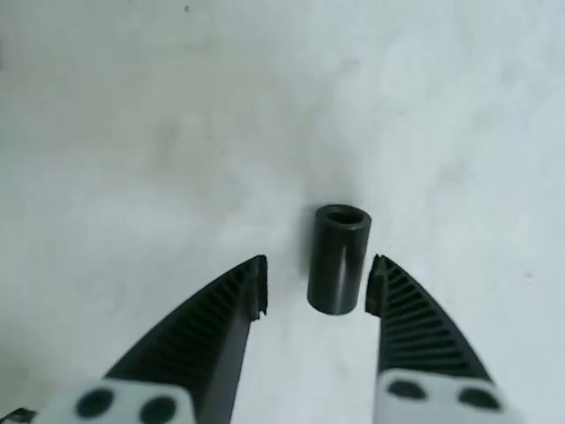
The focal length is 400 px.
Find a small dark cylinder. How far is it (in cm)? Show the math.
Pixel: (338, 218)
Edge pixels: (332, 314), (344, 205)
Apparent size = sqrt((344 - 332)^2 + (314 - 205)^2) = 110 px
Real size ≈ 4.0 cm
Depth = focal length * real size / apparent size = 400 * 4.0 / 110 = 14.5 cm
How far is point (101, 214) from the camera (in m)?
0.149
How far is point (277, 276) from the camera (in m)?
0.161
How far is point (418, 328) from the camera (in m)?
0.098
